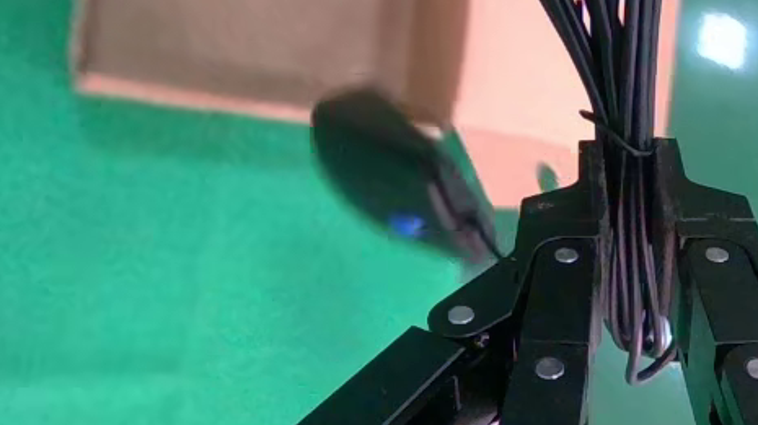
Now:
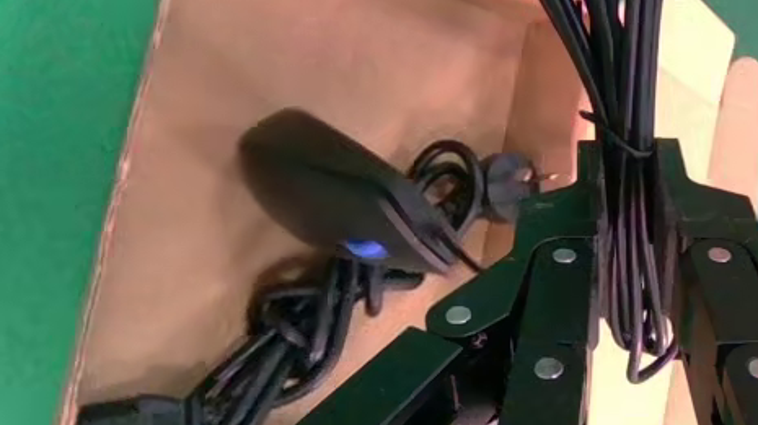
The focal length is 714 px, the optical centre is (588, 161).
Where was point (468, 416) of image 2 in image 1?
on the gripper
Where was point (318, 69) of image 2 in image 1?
out of view
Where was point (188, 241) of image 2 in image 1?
out of view
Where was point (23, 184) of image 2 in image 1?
out of view
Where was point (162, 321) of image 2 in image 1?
out of view
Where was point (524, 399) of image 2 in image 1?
on the gripper
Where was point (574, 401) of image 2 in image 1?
on the gripper
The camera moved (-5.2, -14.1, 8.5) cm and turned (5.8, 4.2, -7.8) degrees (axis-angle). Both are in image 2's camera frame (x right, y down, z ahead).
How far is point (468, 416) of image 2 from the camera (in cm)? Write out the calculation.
Match in image 1: it moves with the camera, so can't triangulate
Estimated depth ≈ 9.9 cm
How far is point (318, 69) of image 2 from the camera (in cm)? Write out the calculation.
Match in image 1: out of view, so can't triangulate
Estimated depth ≈ 30.7 cm
